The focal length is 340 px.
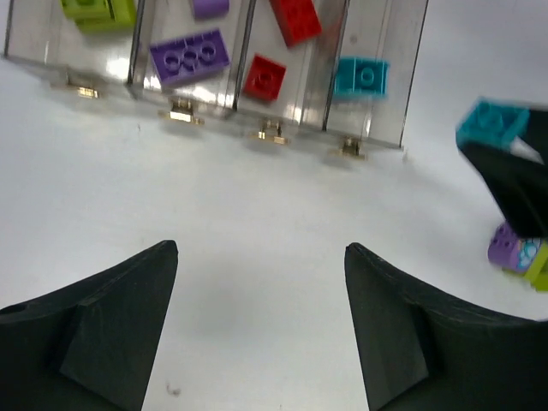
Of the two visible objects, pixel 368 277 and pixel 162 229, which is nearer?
pixel 368 277

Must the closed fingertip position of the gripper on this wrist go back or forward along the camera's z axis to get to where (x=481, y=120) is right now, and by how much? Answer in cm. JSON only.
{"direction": "forward", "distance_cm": 7.8}

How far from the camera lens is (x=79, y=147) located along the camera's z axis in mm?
294

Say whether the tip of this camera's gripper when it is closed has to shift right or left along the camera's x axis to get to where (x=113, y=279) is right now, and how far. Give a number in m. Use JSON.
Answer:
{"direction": "left", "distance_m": 0.040}

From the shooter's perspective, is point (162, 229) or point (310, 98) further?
point (310, 98)

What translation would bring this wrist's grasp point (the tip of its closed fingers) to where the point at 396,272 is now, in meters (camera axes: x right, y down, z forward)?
(0.045, 0.003, -0.044)

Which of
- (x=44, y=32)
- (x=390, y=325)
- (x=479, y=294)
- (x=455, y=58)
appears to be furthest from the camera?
(x=479, y=294)

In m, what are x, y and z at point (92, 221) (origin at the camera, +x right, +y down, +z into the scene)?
(-0.163, 0.010, 0.304)

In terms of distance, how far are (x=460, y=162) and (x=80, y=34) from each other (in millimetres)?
420

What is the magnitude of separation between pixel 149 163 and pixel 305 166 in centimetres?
15.5

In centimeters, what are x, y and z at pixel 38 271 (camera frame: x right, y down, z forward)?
(-20.9, 5.4, 29.8)

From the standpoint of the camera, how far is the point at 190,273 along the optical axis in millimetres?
334

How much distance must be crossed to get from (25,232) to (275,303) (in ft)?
0.81

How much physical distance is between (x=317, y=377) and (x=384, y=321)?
334 millimetres

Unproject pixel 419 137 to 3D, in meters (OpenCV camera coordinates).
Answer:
(0.171, -0.084, 0.383)

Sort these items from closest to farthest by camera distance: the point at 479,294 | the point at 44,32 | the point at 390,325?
the point at 390,325, the point at 44,32, the point at 479,294

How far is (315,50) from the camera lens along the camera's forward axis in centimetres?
33.8

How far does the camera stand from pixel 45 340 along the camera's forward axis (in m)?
0.06

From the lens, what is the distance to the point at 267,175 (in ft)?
1.12

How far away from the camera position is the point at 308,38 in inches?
13.12

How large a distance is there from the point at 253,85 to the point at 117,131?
130 mm

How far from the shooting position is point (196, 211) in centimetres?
32.8

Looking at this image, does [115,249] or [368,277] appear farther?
[115,249]

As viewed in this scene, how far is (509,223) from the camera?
0.23m

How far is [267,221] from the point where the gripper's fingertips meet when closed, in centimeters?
19.8

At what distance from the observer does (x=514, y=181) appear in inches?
8.44

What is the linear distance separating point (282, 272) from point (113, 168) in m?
0.20
